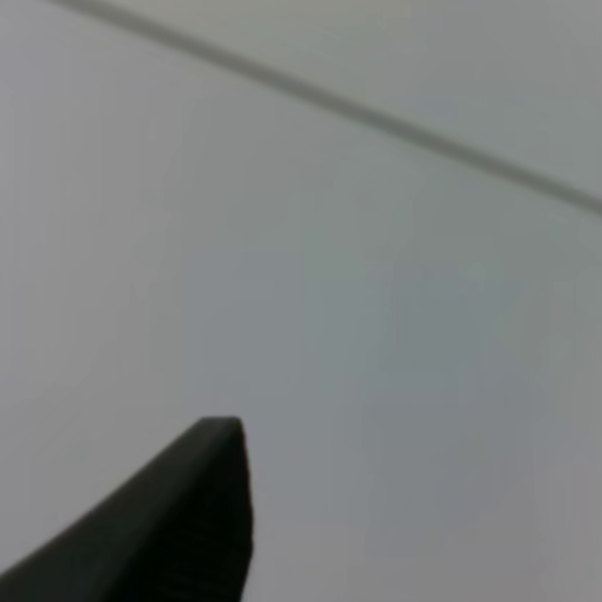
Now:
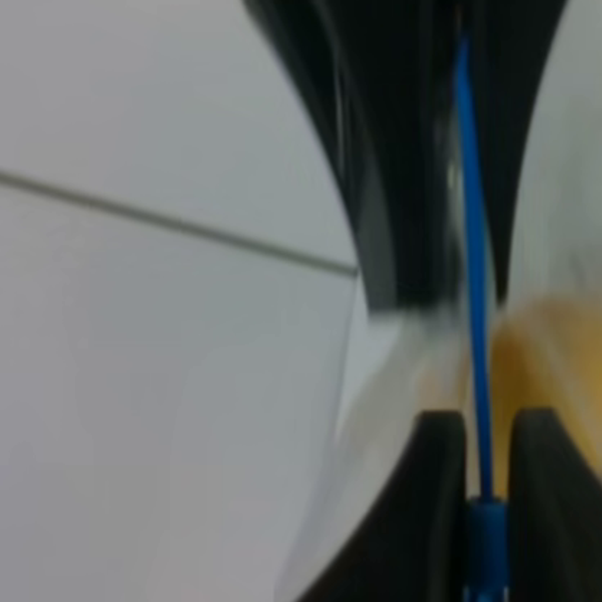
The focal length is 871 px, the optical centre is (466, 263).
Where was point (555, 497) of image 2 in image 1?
on the gripper
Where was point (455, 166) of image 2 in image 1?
out of view
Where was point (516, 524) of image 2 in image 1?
on the gripper
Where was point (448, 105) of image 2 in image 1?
out of view
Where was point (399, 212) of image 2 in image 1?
out of view
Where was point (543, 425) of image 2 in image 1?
on the gripper
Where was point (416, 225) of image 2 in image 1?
out of view
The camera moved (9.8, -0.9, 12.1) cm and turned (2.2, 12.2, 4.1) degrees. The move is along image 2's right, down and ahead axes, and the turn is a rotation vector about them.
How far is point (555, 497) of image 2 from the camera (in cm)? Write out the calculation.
Same point in image 1: it moves with the camera, so can't triangulate
Depth by eye ≈ 9.5 cm
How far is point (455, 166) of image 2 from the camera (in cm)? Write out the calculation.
Same point in image 1: out of view, so can't triangulate
Depth by eye ≈ 14.8 cm
